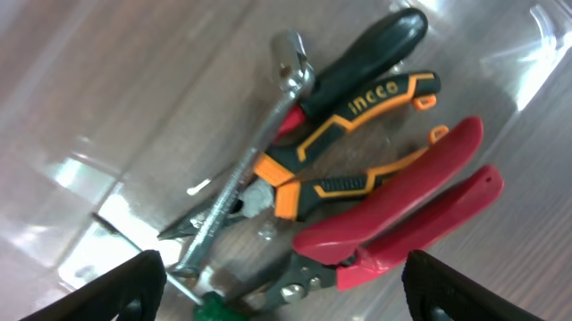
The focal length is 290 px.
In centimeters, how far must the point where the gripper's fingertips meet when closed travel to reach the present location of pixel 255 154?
6.1

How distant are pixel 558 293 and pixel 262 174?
0.668 feet

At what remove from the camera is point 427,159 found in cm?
12.6

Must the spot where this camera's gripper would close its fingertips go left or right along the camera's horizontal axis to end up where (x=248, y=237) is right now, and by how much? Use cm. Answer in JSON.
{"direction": "left", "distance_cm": 2.0}

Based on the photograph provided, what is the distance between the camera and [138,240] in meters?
0.16

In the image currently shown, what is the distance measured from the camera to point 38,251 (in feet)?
0.50

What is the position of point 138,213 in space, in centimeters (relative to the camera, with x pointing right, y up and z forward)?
(-7.9, -2.8, 15.5)

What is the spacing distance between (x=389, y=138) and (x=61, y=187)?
0.18m

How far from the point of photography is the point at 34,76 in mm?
146

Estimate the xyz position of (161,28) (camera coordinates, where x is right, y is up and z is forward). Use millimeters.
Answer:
(-65, 69, 149)

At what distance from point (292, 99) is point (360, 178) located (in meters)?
0.05

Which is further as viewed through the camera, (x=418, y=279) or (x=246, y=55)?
(x=246, y=55)

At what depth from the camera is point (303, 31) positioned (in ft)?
0.51

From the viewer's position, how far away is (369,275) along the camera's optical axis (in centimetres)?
14.7

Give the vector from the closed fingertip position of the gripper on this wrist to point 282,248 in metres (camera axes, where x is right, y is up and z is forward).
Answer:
(-0.001, -0.015, 0.069)

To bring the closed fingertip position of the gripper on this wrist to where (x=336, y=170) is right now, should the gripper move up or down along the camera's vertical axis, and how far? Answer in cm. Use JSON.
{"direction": "up", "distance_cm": 2.8}

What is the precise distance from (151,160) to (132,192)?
0.02 metres

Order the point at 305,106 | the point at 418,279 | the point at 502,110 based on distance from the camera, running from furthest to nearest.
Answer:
the point at 502,110 → the point at 305,106 → the point at 418,279

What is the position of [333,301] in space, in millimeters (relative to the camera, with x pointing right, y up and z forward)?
(28, -83, 170)

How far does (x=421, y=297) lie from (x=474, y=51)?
0.15 metres

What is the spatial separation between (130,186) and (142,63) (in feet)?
0.21

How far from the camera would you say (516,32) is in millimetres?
166

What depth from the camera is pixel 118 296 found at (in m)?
0.07

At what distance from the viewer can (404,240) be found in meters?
0.14

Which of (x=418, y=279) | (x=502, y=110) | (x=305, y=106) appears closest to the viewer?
(x=418, y=279)

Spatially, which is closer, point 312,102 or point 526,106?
point 312,102
